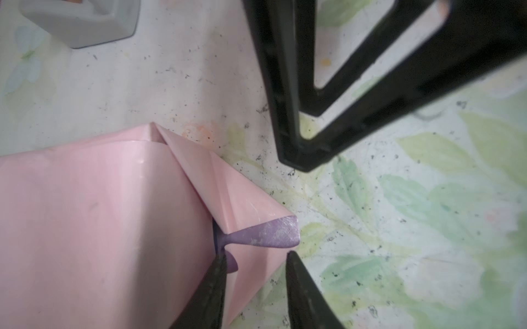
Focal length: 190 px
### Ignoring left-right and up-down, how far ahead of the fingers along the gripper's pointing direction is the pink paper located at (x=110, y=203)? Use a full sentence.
Moving straight along its axis, the tool tip reaches the level of the pink paper after 0.5 in.

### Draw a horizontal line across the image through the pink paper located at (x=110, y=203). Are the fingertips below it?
Yes.

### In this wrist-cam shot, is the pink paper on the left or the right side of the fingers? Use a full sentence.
Compared with the jaws, the pink paper is off to the left.

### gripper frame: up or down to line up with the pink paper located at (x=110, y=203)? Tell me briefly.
Shift up.

